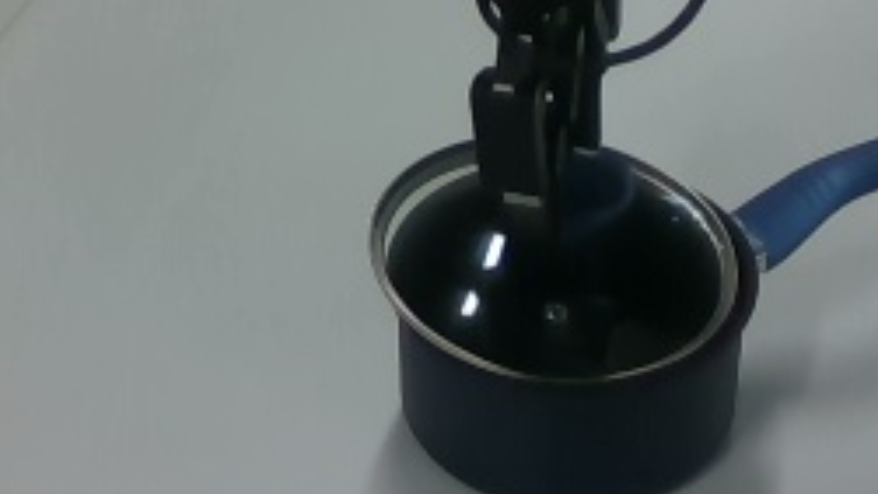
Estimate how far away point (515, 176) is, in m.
0.881
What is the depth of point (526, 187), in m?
0.876
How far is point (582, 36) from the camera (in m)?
0.880
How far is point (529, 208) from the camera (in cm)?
90.7
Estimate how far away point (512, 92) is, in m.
0.848
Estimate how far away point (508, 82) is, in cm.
85.3
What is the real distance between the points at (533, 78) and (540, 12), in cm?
4.0
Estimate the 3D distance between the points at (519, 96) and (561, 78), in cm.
4.4
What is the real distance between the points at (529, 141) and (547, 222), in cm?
7.1
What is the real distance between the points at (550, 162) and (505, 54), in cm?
5.5
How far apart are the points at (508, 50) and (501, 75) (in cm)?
1.5
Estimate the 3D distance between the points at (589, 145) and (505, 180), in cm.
10.7
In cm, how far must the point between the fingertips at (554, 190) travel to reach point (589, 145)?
3.4
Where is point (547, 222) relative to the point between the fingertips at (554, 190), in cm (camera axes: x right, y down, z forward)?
-0.8, 1.3, -4.0
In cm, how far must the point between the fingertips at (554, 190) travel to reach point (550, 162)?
6.6
